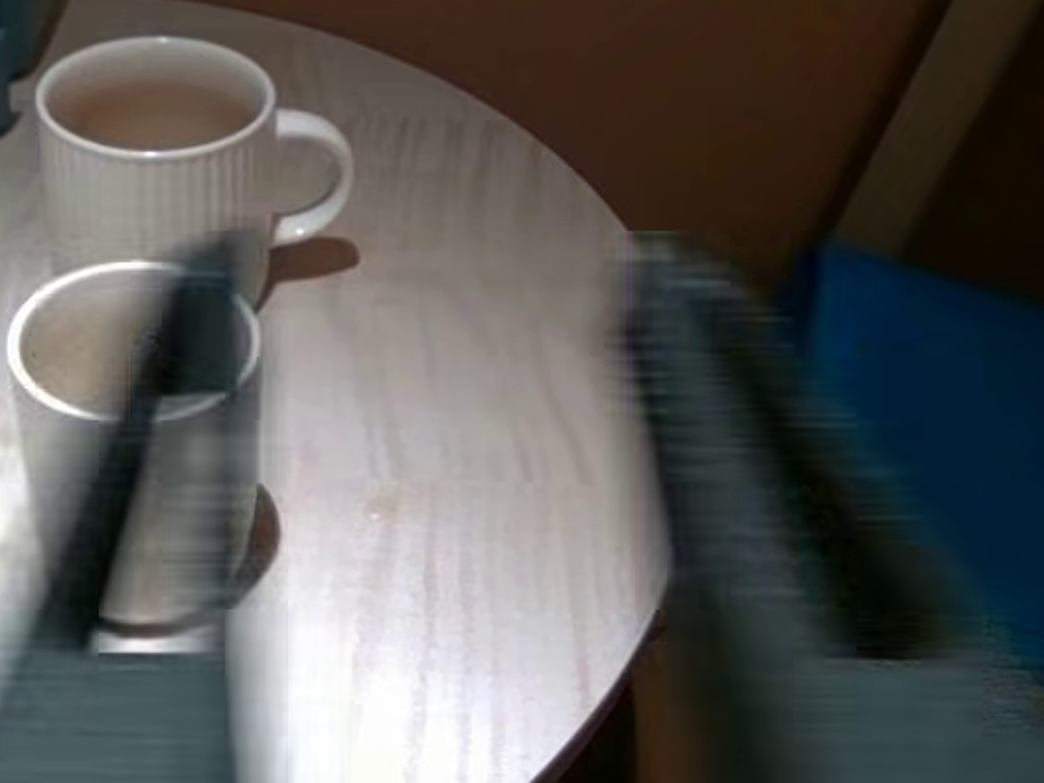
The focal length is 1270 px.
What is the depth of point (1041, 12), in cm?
77.8
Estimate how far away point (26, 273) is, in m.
0.56
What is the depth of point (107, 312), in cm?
39.0
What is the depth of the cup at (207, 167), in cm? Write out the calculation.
Actual span ~ 13.2 cm
Edges: (41, 140), (350, 191)
Span in the image = sqrt((350 - 41)**2 + (191 - 140)**2) = 313 px
Depth = focal length * actual span / span in the image = 1270 * 13.2 / 313 = 53.6 cm
